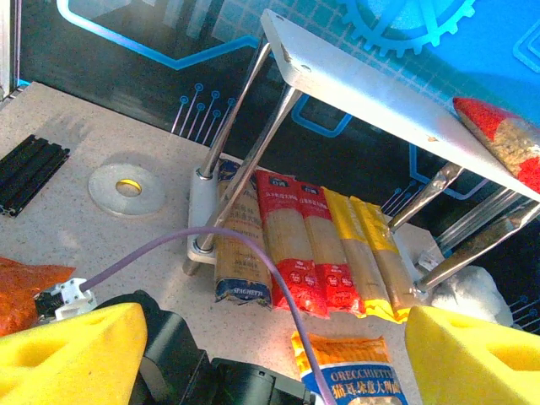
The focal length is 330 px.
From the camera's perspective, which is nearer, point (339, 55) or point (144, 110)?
point (339, 55)

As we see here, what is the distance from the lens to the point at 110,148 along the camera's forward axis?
0.608m

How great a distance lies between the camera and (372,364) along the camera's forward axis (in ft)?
1.612

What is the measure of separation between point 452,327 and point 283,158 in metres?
0.747

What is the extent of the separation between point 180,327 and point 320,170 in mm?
673

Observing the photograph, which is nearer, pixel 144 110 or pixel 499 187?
pixel 144 110

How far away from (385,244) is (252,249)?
319mm

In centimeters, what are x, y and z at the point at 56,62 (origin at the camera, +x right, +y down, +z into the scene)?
(-40.7, -26.6, 62.0)

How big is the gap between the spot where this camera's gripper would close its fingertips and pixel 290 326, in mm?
470

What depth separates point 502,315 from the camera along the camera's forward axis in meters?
0.682

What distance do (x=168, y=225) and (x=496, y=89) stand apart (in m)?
0.760

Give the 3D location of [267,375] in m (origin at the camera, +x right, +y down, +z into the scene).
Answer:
(-0.002, 0.134, 0.253)

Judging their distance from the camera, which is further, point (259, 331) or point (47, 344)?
point (259, 331)

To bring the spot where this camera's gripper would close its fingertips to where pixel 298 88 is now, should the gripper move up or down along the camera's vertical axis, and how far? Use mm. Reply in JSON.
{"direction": "up", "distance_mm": 140}

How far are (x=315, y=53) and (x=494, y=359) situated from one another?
37.4 cm

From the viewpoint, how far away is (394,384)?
1.597 feet

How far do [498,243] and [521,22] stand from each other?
1.451ft

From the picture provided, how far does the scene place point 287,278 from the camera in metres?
0.459

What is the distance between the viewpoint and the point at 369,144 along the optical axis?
2.637ft

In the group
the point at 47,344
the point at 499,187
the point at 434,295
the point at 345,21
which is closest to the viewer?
the point at 47,344

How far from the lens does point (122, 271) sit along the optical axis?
0.458m

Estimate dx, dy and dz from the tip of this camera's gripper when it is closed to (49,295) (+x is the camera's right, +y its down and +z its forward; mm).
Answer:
(-194, 47, 190)

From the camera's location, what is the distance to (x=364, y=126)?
0.769 m

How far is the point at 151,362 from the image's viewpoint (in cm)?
19.1

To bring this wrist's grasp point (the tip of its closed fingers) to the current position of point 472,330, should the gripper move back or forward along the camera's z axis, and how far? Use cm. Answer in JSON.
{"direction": "back", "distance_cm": 2.0}

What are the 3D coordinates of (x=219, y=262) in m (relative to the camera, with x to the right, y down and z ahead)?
(-0.068, 0.082, 0.446)

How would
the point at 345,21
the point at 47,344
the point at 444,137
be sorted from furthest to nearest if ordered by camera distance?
the point at 345,21 > the point at 444,137 > the point at 47,344
